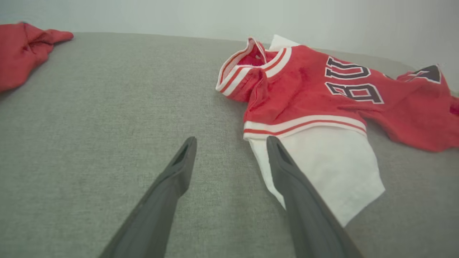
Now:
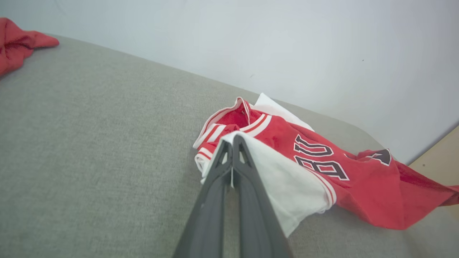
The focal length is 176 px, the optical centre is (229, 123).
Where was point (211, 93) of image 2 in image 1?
[222, 48]
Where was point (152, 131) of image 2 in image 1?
[172, 87]
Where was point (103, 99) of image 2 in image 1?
[122, 69]
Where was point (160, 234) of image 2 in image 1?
[196, 166]
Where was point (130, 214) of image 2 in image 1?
[167, 154]
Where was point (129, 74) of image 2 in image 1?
[141, 46]
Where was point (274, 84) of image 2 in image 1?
[290, 32]
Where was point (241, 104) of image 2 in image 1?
[253, 45]
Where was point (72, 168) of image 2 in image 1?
[109, 125]
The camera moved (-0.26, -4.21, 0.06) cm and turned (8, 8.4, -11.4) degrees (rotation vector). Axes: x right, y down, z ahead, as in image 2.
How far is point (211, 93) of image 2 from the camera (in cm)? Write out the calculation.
Match in image 1: (222, 48)
Lens distortion: small
With the camera's turn undone = (222, 48) rotated by (-8, -8.4, 11.4) degrees = (209, 72)
Disparity in y = 72 - 93 = -21 px
Pixels from centre = 72 - 123 = -51 px
Depth = (focal length · move down - pixels from centre · move ahead) / disparity = (176 · (-4.21) - (-51) · 0.06) / (-21) = (-740.96 - (-3.06)) / (-21) = -737.9 / (-21) = 35.1 cm
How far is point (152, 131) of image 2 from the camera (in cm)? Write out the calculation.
Match in image 1: (172, 87)
Lens distortion: small
With the camera's turn undone = (172, 87) rotated by (-8, -8.4, 11.4) degrees = (150, 97)
Disparity in y = 97 - 131 = -34 px
Pixels from centre = 97 - 123 = -26 px
Depth = (focal length · move down - pixels from centre · move ahead) / disparity = (176 · (-4.21) - (-26) · 0.06) / (-34) = (-740.96 - (-1.56)) / (-34) = -739.4 / (-34) = 21.7 cm
